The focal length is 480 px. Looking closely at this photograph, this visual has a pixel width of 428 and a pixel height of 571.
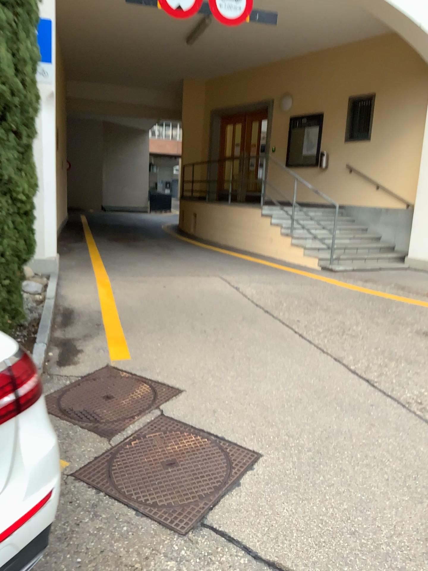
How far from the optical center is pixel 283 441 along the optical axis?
8.76 feet

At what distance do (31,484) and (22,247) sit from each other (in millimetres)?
2254

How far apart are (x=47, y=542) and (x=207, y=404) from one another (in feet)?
4.51

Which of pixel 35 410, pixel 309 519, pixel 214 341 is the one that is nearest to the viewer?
pixel 35 410

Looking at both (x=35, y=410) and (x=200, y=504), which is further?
(x=200, y=504)

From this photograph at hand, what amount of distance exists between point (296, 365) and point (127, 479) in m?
1.82

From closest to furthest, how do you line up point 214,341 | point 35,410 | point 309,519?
point 35,410, point 309,519, point 214,341

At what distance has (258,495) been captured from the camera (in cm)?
223

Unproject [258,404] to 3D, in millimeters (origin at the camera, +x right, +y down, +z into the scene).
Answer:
(295, 809, 3094)

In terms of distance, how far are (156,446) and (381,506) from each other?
3.79 ft

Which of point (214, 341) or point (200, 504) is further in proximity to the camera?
point (214, 341)

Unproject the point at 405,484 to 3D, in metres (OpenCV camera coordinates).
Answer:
(0.95, 1.01, 2.35)

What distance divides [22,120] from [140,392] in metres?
1.91

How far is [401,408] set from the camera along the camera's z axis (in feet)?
10.3

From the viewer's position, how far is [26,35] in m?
2.88

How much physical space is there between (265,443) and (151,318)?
2.19 meters

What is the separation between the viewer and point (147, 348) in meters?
3.91

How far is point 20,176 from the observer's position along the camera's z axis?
3.14m

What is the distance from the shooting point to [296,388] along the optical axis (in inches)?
132

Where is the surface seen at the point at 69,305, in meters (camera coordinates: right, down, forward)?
(-1.41, 0.26, 4.67)

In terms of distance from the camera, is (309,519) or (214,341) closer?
(309,519)

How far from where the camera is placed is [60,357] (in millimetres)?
3652

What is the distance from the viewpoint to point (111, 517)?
207cm
